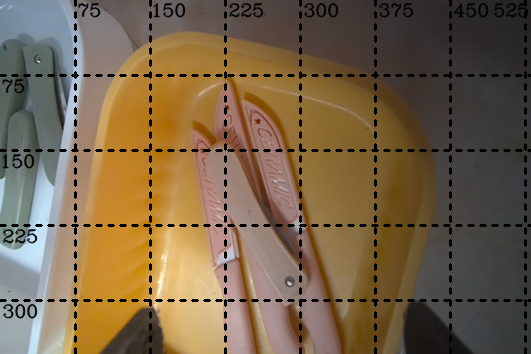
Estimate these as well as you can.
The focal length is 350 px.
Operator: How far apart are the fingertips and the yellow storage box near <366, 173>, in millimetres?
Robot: About 137 millimetres straight-line.
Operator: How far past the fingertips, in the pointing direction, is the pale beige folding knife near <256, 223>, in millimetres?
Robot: I'd say 121 millimetres.
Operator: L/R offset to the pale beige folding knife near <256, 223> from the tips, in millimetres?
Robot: 13 millimetres left, approximately.
